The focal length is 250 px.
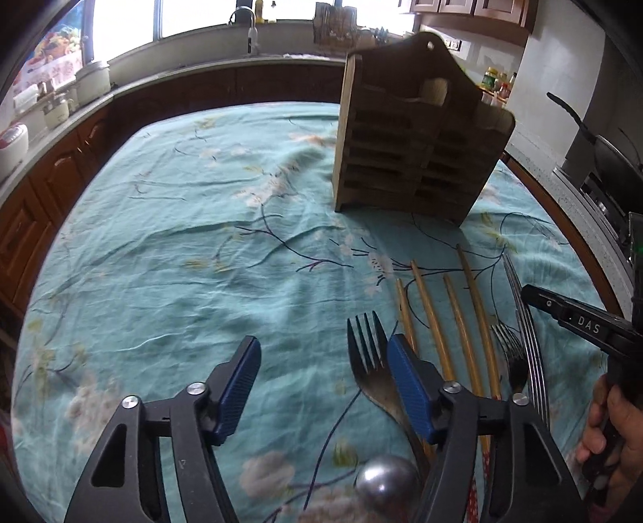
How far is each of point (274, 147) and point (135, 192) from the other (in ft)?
0.622

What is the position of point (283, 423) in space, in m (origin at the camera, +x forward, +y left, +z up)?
(0.134, 0.024, -0.091)

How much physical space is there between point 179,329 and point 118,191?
0.758 feet

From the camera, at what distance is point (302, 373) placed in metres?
0.154

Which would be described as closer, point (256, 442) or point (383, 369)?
point (256, 442)

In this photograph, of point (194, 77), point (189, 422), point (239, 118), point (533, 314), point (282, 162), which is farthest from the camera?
point (194, 77)

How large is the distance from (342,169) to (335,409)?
0.633 feet

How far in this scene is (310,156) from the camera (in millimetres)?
293

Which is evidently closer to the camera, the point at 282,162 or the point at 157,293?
the point at 157,293

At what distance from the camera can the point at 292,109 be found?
40.1cm

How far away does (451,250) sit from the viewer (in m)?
0.239

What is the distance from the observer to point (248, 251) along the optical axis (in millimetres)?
208

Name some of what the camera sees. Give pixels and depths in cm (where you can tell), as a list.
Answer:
- teal flowered tablecloth (181,241): 20.6 cm
- small fork (510,354): 17.8 cm
- wooden utensil holder (418,136): 18.4 cm
- sink counter (240,60)
- wok (611,157)
- spoon (385,483): 10.1 cm

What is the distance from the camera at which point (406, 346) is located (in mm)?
105

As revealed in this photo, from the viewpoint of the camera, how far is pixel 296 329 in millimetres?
174

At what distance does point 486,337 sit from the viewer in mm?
183

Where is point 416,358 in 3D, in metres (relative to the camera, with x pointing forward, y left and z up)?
(0.097, -0.039, -0.036)

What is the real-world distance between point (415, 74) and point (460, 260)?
0.189 meters
